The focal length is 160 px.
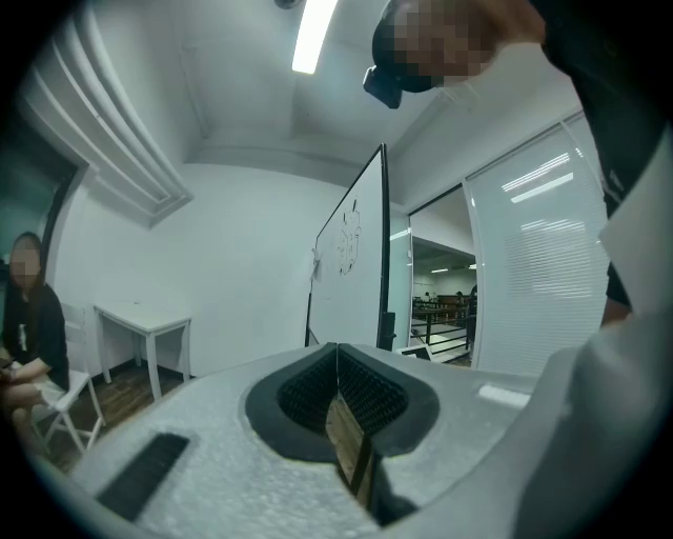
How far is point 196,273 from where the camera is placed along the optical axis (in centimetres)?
138.2

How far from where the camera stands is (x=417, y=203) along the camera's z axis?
1966mm

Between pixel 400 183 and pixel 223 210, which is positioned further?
pixel 400 183

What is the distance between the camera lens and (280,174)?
1799mm

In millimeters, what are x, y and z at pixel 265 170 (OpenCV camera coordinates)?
(-898, -1265, 1766)

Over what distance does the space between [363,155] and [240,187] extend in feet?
6.360

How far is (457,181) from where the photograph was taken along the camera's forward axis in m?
1.371

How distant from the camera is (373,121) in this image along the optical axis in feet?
5.982

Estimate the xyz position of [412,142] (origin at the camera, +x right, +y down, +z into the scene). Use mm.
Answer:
(1273, -2071, 2070)

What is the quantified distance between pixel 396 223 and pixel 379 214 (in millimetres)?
1854

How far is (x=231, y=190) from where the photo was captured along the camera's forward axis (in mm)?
1598

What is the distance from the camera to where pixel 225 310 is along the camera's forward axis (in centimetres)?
143.5

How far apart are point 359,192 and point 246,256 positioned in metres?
1.405

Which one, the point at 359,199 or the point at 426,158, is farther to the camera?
the point at 426,158

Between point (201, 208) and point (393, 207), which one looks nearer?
point (201, 208)

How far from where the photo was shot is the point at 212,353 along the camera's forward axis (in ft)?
4.354

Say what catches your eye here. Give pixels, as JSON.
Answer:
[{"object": "board", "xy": [352, 275]}]

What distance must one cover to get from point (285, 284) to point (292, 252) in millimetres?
365
